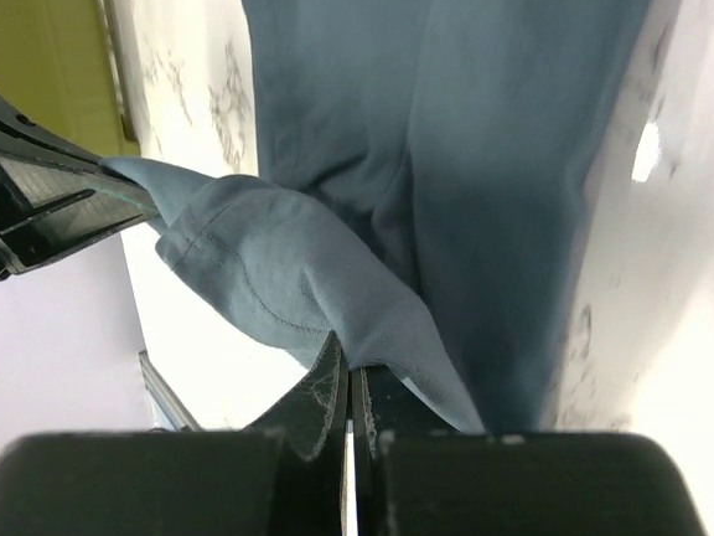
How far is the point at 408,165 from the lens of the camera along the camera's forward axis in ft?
0.663

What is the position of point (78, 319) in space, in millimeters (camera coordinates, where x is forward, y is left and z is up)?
(791, 457, -84)

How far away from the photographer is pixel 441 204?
0.191 m

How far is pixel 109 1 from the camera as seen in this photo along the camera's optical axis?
0.483 meters

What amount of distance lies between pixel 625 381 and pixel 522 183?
0.080m

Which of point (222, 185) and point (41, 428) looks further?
point (41, 428)

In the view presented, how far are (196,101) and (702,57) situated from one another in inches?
13.89

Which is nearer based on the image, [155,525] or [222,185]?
[155,525]

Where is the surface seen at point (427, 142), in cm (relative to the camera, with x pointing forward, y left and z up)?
(18.9, -2.7, 4.9)

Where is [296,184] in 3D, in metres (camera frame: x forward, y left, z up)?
(0.276, 0.034, 0.047)

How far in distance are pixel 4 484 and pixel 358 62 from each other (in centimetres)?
22.1

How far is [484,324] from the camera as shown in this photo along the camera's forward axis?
0.192 m

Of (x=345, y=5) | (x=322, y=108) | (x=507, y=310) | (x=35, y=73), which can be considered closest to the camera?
(x=507, y=310)

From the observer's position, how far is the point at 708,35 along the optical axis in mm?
128

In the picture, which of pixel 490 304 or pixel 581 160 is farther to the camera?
pixel 490 304

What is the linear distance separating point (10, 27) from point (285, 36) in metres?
0.328

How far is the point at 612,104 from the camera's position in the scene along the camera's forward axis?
0.148 meters

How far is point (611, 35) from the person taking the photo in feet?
0.458

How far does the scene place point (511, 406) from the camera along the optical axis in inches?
7.79

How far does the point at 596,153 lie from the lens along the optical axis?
155 mm

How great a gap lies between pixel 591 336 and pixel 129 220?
0.226 m

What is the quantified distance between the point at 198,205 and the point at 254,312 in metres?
0.048

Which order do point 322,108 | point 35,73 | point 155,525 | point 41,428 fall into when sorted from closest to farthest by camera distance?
1. point 155,525
2. point 322,108
3. point 35,73
4. point 41,428
